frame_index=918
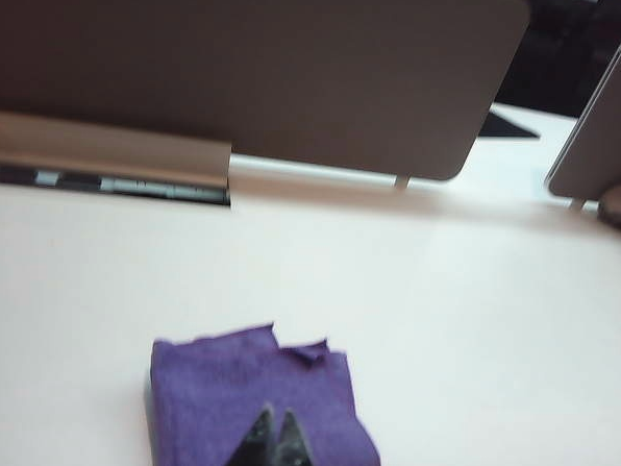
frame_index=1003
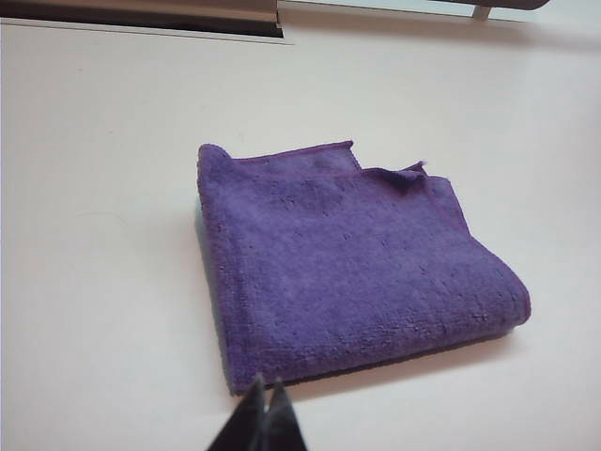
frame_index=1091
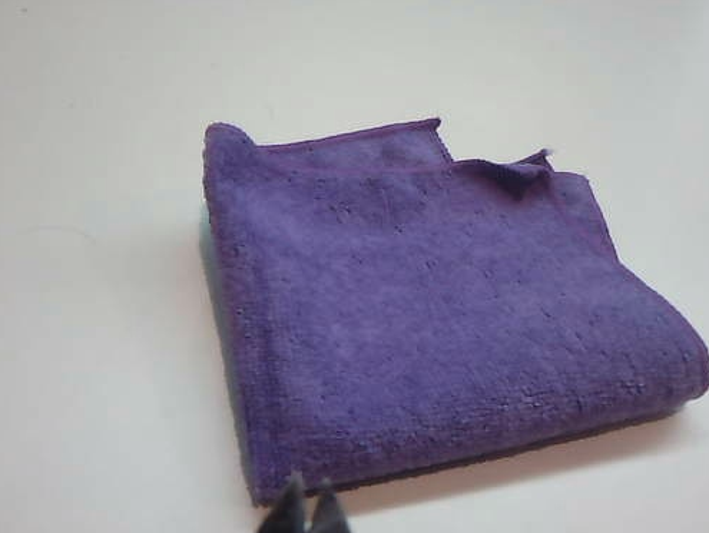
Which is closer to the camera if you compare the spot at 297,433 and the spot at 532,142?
the spot at 297,433

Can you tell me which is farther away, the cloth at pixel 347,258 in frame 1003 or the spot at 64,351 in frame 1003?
the cloth at pixel 347,258 in frame 1003

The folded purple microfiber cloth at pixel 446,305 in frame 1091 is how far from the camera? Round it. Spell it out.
twenty-four centimetres

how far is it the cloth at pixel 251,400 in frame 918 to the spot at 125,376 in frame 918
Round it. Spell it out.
eleven centimetres

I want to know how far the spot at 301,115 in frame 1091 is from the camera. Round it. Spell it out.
thirty-four centimetres

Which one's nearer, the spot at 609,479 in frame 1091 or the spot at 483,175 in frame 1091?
the spot at 609,479 in frame 1091

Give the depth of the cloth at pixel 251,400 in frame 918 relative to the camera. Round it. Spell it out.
thirty-nine centimetres

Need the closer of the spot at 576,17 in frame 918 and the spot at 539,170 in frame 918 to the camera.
the spot at 539,170 in frame 918

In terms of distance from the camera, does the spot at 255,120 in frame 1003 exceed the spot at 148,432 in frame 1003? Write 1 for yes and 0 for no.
1

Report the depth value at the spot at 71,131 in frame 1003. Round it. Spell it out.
thirty-two centimetres

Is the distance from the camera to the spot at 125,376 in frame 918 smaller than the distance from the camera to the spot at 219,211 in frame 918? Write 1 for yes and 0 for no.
1

